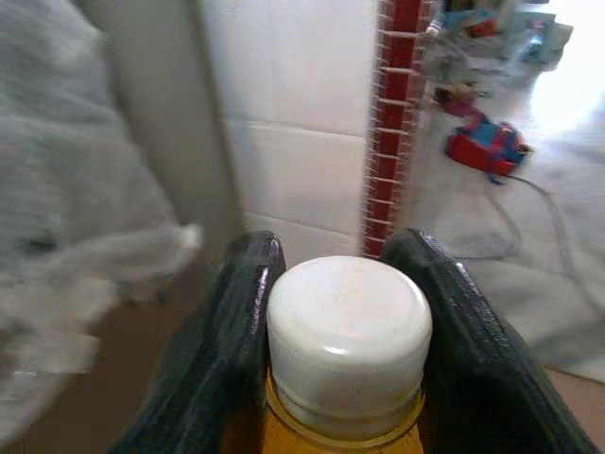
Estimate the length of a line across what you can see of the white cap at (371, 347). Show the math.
True size ≈ 2.6 cm
Edges: (269, 347), (428, 347)
Size in pixels = 428 - 269 = 159 px
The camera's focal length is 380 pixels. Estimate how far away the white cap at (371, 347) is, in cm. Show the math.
Depth = focal length × true size / size in pixels = 380 × 2.6 / 159 = 6.2 cm
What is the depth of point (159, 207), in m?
0.458
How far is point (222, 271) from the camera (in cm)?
7.5
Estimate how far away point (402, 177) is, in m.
0.660
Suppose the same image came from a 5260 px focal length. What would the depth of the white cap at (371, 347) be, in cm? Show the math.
Depth = focal length × true size / size in pixels = 5260 × 2.6 / 159 = 86.0 cm
